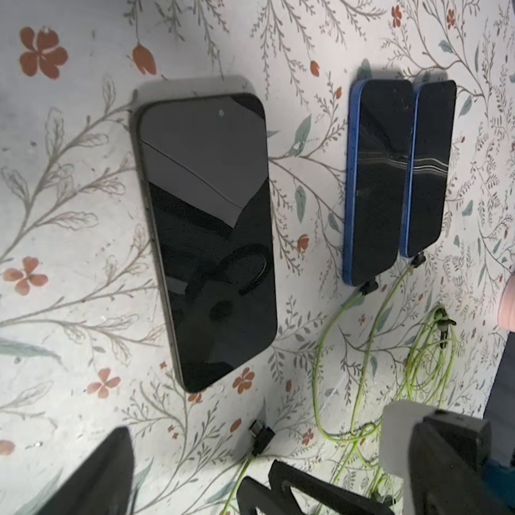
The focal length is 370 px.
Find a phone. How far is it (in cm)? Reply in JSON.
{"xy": [381, 99], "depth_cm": 27.1}
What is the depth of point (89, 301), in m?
0.17
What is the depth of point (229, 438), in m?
0.25
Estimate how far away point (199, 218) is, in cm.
18.7
